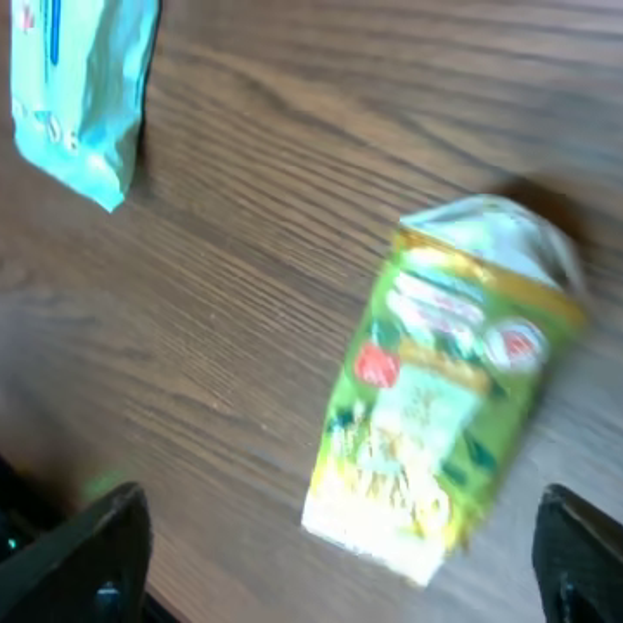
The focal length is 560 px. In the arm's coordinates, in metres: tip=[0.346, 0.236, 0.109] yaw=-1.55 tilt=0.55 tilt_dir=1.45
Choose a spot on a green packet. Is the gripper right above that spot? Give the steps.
Green packet: at (473, 317)
Going straight down, the gripper lands at: (471, 365)
Offset right in the picture ~ -0.001 m
Offset up in the picture ~ 0.014 m
Picture right, in the arm's axes = (cos(yaw), sin(yaw)) = (cos(-1.55), sin(-1.55)) = (0.021, -1.000)
Picture up, in the arm's axes = (-sin(yaw), cos(yaw)) = (1.000, 0.021)
Move = offset right * picture right + offset up * picture up = -0.001 * (0.021, -1.000) + 0.014 * (1.000, 0.021) = (0.014, 0.001) m
Goal = tip + move = (0.346, 0.236) + (0.014, 0.001) = (0.360, 0.237) m
Distance to move = sqrt(0.014**2 + 0.001**2) = 0.014 m
Lined up (within 0.02 m)? 0.014 < 0.02, so yes
